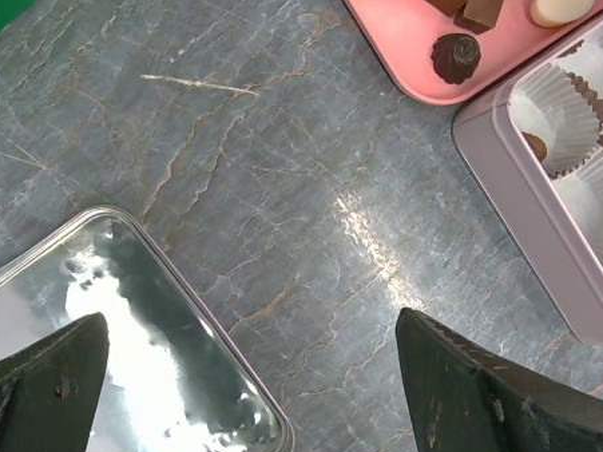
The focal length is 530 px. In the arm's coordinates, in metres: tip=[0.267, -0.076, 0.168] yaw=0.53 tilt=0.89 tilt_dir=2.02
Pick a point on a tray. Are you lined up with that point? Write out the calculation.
Tray: at (189, 435)
Where the gripper would land if it went straight down: (230, 291)
Gap right in the image ~ -0.025 m
Gap up in the image ~ -0.083 m
Image right, in the arm's axes = (cos(yaw), sin(yaw)) = (cos(0.53), sin(0.53)) = (0.863, 0.506)
Image up, in the arm's axes = (-sin(yaw), cos(yaw)) = (-0.506, 0.863)
Move = gap right * image right + gap up * image up = -0.025 * (0.863, 0.506) + (-0.083) * (-0.506, 0.863) = (0.020, -0.084) m
Goal = tip + move = (0.267, -0.076) + (0.020, -0.084) = (0.287, -0.160) m
Length of the move = sqrt(0.020**2 + (-0.084)**2) = 0.086 m
Lined up (within 0.02 m)? 0.086 >= 0.02, so no
